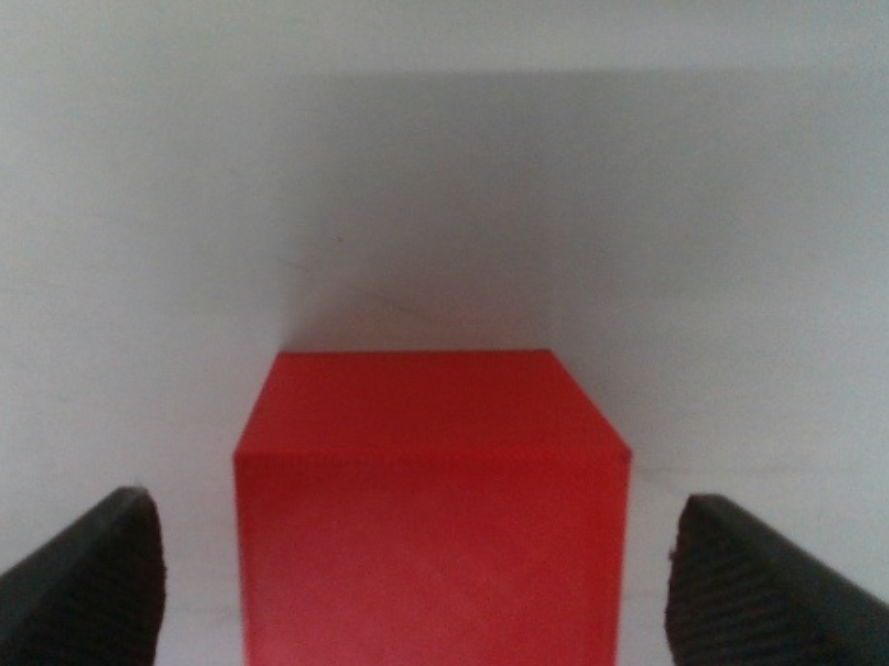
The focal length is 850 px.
Question: In the camera's picture, would you move the gripper up or down to point at the cube?
Answer: Up

